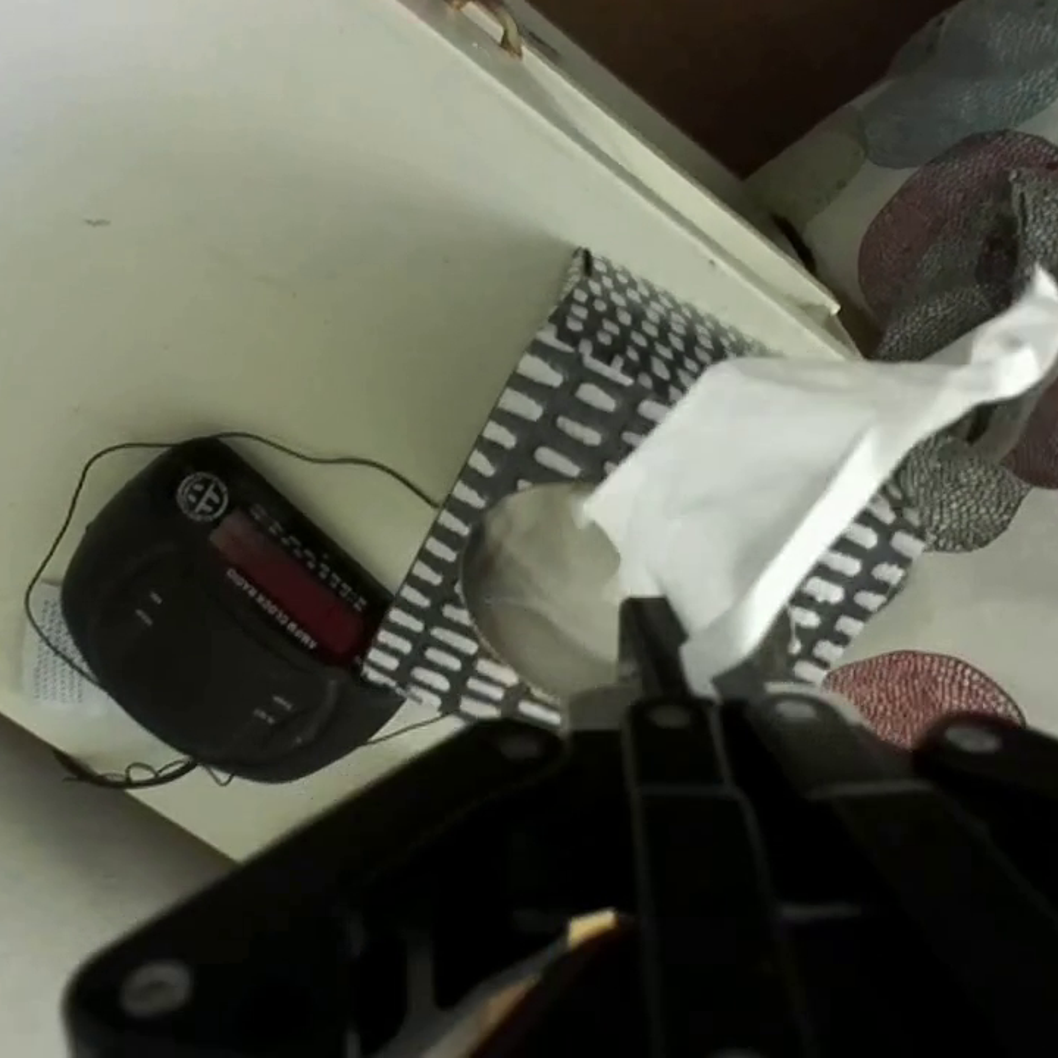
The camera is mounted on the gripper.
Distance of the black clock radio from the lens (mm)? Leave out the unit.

405

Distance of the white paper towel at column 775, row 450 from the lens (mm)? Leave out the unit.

151

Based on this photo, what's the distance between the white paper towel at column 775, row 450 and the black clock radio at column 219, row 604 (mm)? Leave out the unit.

292

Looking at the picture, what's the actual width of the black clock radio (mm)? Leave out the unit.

135

